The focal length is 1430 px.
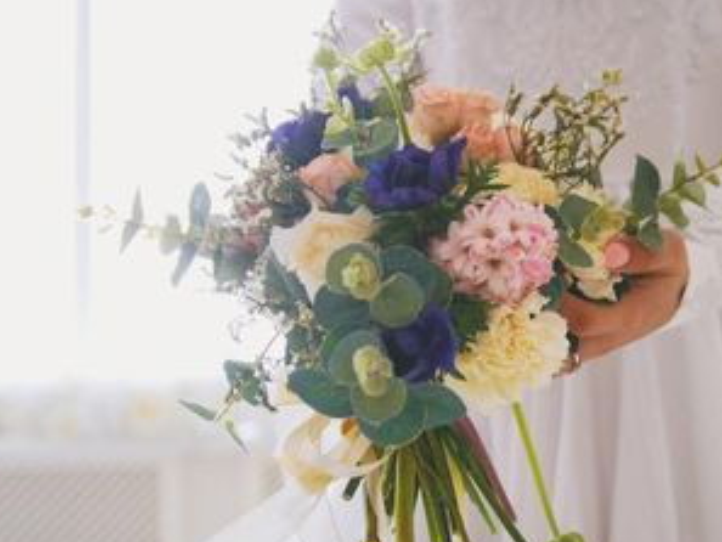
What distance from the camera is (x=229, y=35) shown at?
3.70m

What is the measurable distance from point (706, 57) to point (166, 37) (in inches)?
102

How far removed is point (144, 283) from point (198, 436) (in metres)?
0.54

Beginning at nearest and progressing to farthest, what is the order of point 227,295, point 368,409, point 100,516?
point 368,409, point 227,295, point 100,516

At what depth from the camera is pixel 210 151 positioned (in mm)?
3722

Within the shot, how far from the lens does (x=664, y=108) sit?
124 centimetres

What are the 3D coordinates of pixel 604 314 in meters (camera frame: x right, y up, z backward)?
(0.15, -0.03, -0.88)

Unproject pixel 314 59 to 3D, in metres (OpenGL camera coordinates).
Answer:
(-0.03, 0.13, -0.85)

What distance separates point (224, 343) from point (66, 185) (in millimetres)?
550

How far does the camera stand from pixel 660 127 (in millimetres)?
1239

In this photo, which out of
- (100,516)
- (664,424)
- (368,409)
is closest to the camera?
(368,409)

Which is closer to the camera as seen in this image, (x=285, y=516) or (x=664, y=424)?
(x=285, y=516)

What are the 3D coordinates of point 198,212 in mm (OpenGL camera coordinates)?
(-97, 35, -869)

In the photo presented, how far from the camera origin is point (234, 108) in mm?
3724

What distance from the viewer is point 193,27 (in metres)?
3.69

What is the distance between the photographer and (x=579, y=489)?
112 centimetres

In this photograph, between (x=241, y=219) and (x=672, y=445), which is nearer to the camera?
(x=241, y=219)

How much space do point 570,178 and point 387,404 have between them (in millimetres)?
197

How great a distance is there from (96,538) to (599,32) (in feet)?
7.32

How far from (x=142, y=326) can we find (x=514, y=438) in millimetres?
2544

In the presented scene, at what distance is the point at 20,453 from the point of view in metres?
3.15

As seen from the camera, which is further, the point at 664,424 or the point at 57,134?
the point at 57,134

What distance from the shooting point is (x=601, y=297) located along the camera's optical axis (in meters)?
0.86
